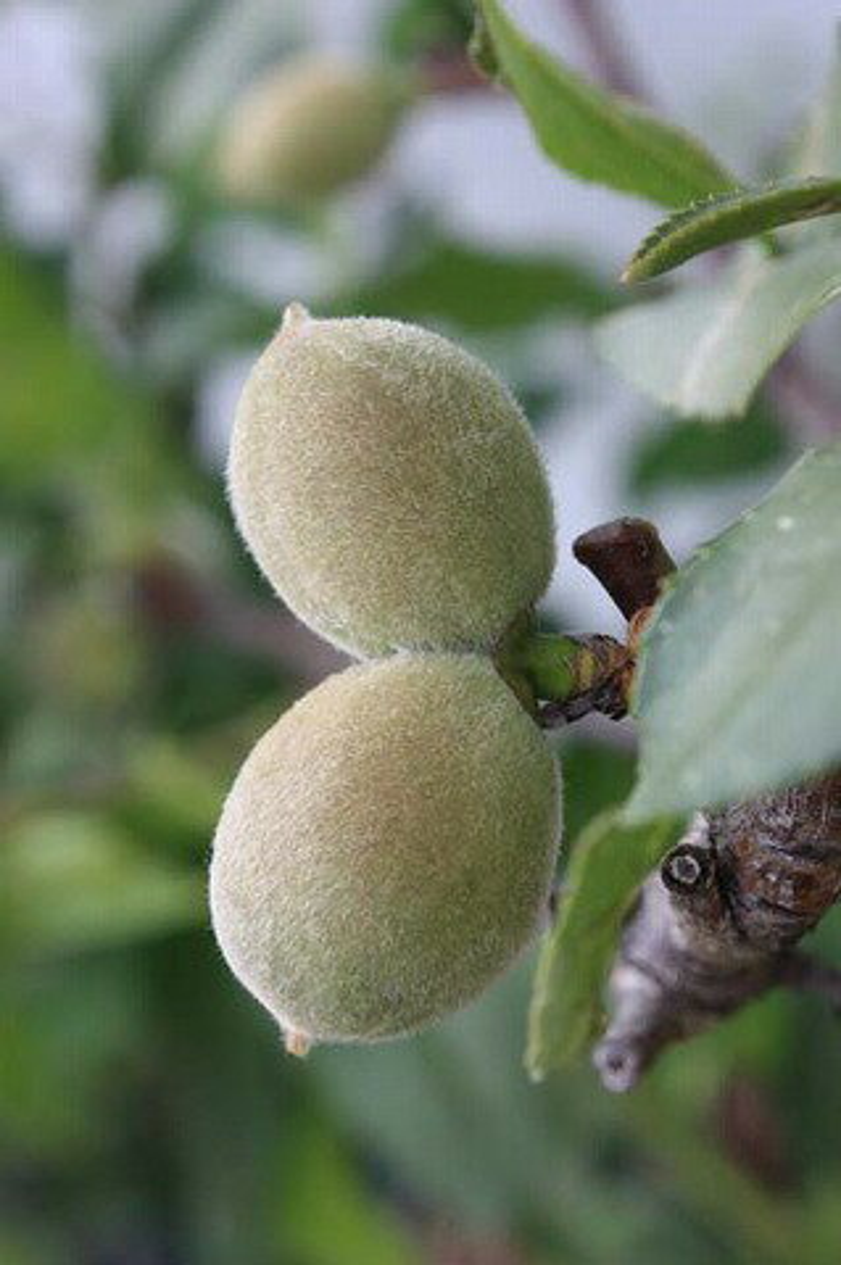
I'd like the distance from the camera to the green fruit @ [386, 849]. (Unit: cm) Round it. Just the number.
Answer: 21
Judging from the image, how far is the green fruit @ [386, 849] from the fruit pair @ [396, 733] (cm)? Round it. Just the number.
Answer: 1
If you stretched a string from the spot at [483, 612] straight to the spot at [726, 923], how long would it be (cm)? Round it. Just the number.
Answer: 3
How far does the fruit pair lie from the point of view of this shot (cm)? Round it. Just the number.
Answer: 22
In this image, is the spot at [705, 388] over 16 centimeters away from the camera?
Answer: Yep.
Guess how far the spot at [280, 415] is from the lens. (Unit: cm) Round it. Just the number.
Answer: 23
